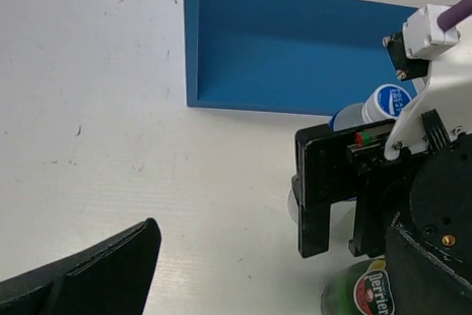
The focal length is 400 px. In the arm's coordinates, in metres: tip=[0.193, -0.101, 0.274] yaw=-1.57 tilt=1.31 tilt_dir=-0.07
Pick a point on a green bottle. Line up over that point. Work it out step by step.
Green bottle: at (356, 303)
Where the gripper would land: (215, 312)
Error right in the picture ≈ 0.105 m
Error up in the picture ≈ 0.000 m
Picture right, in the arm's axes = (cos(yaw), sin(yaw)) = (cos(-1.57), sin(-1.57)) = (0.001, -1.000)
Picture up, in the arm's axes = (-sin(yaw), cos(yaw)) = (1.000, 0.001)
Move = error right * picture right + error up * picture up = 0.105 * (0.001, -1.000) + 0.000 * (1.000, 0.001) = (0.000, -0.105) m
New position = tip + move = (0.193, -0.101) + (0.000, -0.105) = (0.193, -0.206) m
Distance to move = sqrt(0.000^2 + (-0.105)^2) = 0.105 m
Lined up already (within 0.02 m)? 0.105 >= 0.02, so no
